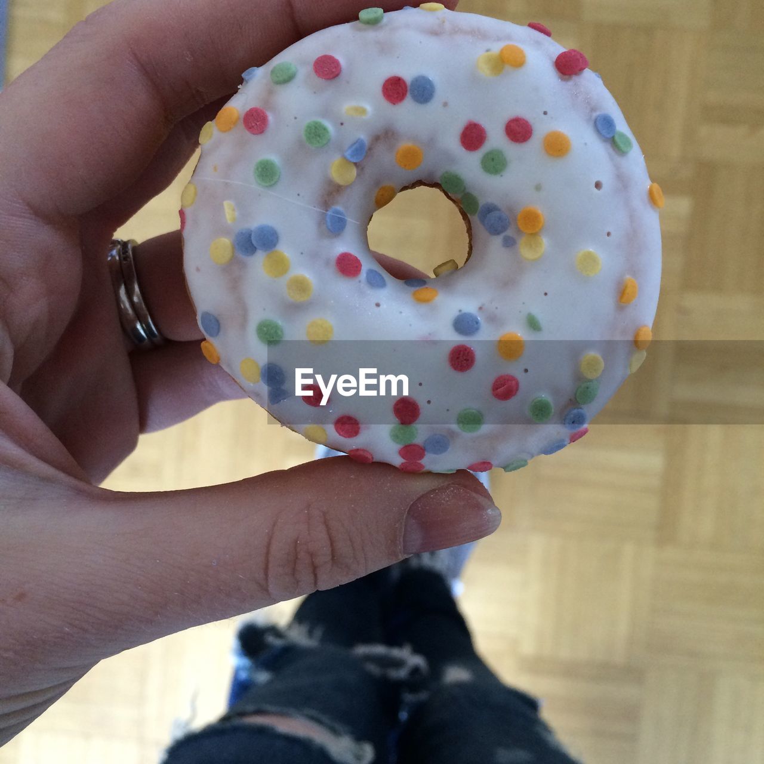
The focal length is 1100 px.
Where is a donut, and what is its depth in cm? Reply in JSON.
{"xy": [455, 323], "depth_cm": 16.0}
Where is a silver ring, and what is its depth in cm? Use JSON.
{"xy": [131, 297], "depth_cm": 21.3}
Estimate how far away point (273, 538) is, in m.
0.160
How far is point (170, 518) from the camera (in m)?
0.160
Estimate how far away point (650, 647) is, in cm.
28.1
